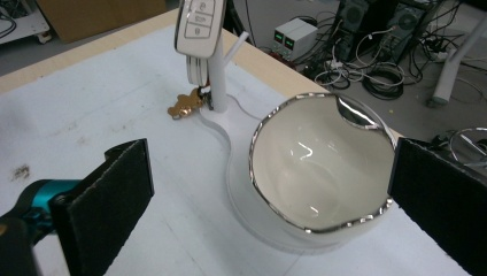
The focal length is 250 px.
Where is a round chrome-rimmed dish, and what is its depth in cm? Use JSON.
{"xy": [323, 143], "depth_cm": 25.9}
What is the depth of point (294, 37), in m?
1.344
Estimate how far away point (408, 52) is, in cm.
142.9
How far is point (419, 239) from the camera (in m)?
0.257
